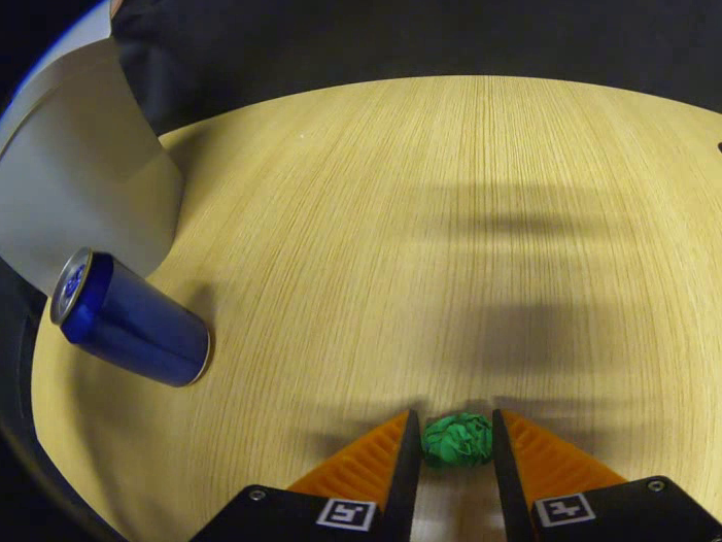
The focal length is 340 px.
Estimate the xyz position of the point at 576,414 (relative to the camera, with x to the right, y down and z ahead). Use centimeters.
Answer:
(10.3, 8.3, 12.6)

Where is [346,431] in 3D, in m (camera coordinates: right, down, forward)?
(-0.012, 0.096, 0.160)

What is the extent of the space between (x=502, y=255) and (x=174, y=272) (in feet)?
0.896

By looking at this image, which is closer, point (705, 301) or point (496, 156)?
point (705, 301)

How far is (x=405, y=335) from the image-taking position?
178 mm

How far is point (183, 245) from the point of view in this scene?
0.288 m

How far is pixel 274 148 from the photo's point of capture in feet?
1.093

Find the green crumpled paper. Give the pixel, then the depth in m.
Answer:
(457, 439), 0.125 m

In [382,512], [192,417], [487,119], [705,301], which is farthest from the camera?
[487,119]

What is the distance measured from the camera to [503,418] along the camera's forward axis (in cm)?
12.1

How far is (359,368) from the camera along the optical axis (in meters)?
0.176

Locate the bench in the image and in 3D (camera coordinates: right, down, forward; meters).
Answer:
[505,207], at (0.096, -0.050, 0.205)

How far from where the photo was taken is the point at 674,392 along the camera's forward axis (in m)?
0.107

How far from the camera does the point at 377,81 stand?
0.368 meters

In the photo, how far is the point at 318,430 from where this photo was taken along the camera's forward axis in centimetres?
16.5

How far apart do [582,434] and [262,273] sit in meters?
0.230

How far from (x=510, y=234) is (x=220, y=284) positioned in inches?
8.35

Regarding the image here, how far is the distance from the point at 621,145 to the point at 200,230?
1.300 feet

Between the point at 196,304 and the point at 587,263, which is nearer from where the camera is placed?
the point at 587,263
